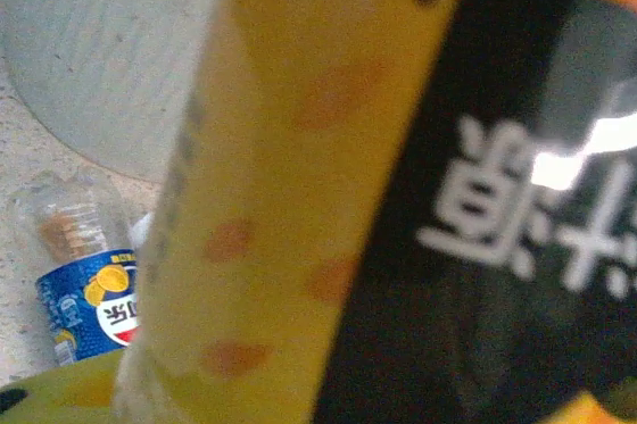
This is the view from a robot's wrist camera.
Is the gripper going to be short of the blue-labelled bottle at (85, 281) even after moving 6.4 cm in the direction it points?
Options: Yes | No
Yes
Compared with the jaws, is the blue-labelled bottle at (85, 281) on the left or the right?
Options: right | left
left
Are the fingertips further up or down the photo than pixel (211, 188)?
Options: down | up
down
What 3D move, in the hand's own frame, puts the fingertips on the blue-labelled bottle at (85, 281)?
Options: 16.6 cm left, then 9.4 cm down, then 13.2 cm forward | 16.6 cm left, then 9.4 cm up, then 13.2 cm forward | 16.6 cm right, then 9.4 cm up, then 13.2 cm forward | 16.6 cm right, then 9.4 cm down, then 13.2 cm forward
16.6 cm left, then 9.4 cm down, then 13.2 cm forward
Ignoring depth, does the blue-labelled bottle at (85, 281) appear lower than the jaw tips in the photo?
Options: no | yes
no
